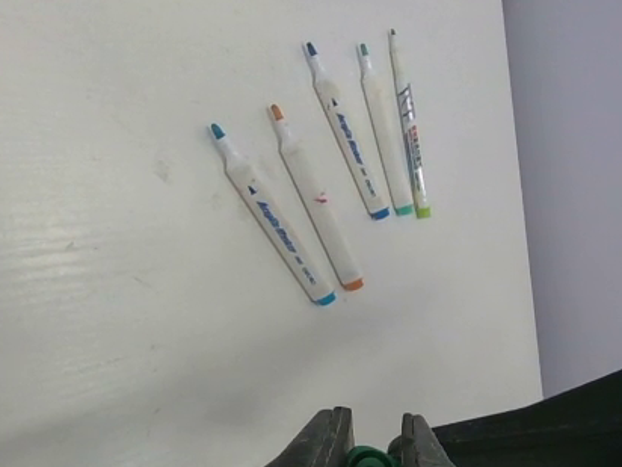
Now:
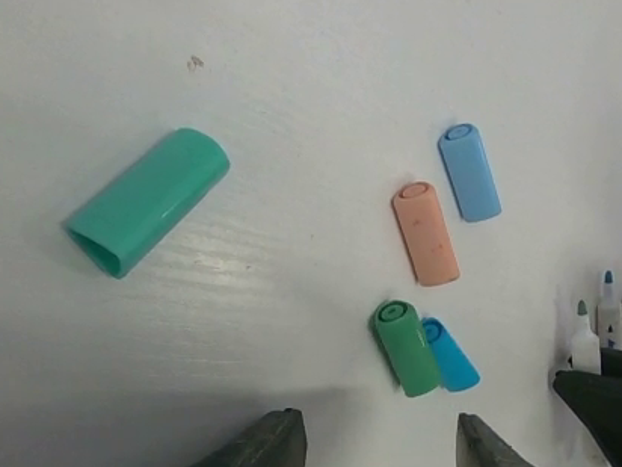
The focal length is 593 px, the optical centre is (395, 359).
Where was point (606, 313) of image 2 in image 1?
[234, 173]
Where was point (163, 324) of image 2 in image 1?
out of view
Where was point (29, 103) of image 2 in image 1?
out of view
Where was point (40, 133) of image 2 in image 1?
out of view
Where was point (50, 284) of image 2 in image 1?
out of view
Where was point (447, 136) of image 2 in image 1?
out of view
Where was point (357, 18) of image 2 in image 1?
out of view
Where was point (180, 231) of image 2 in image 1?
out of view
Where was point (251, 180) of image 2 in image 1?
out of view
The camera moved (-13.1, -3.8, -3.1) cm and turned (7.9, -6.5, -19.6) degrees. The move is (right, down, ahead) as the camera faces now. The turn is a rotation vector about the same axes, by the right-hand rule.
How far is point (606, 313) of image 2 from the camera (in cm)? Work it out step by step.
Match in image 1: (234, 173)
Lens distortion: small
Without the rotation = (234, 173) rotated by (-7.9, 6.5, 19.6) degrees = (362, 231)
Parallax in x = 362 − 606 = -244 px
Pixels from centre = 362 − 395 = -33 px
Depth = (focal length × move right − pixels from centre × move ahead) ÷ parallax = (593 × (-13.1) − (-33) × (-3.1)) ÷ (-244) = (-7768.3 − 102.3) ÷ (-244) = -7870.6 ÷ (-244) = 32.3 cm
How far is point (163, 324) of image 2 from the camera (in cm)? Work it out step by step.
Match in image 1: out of view, so can't triangulate
Depth ≈ 12.1 cm
